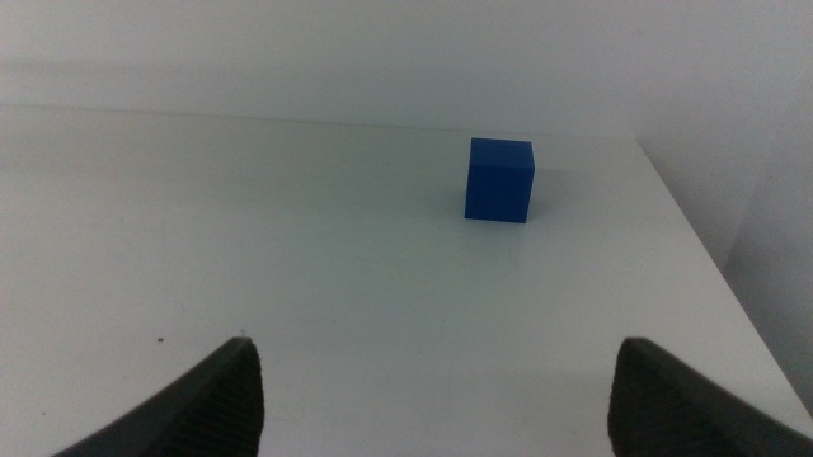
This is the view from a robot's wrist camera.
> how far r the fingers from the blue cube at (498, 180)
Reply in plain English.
Straight-line range from the fingertips to the blue cube at (498, 180): 13.5 in.
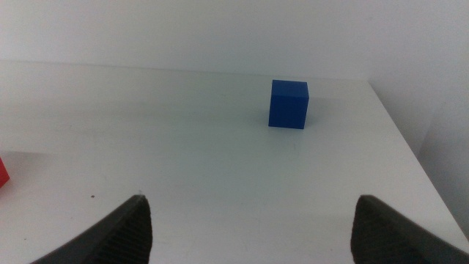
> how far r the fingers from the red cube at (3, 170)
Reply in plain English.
Straight-line range from the fingertips to the red cube at (3, 170): 13.5 in.
